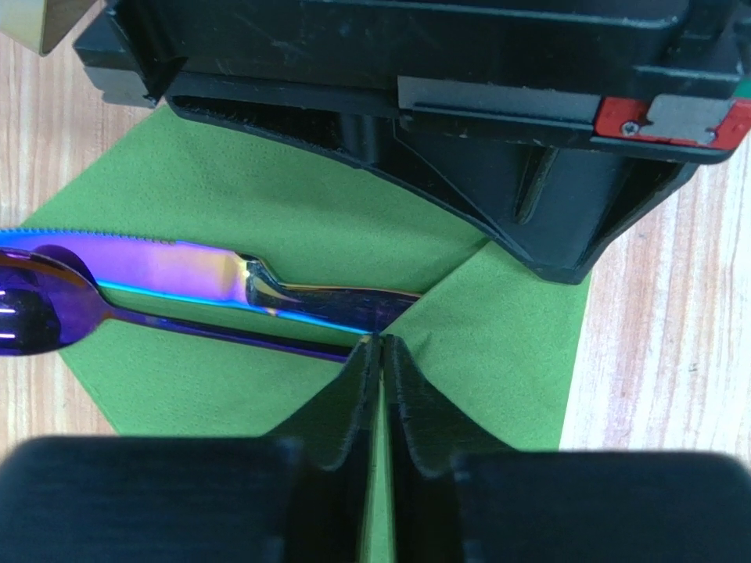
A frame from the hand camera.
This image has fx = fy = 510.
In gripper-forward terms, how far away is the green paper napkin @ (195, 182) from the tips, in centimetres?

6 centimetres along the approach axis.

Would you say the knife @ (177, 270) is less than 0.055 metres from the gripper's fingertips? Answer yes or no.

no

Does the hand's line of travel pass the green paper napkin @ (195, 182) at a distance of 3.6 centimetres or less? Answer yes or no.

no

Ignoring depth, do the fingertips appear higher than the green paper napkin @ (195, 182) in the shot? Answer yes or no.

No.

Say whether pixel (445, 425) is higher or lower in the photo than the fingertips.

Pixel (445, 425) is lower in the photo.

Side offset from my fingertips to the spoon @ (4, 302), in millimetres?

Roughly 119 millimetres left for the spoon @ (4, 302).

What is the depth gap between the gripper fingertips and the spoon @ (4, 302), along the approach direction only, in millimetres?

About 15 millimetres along the axis.

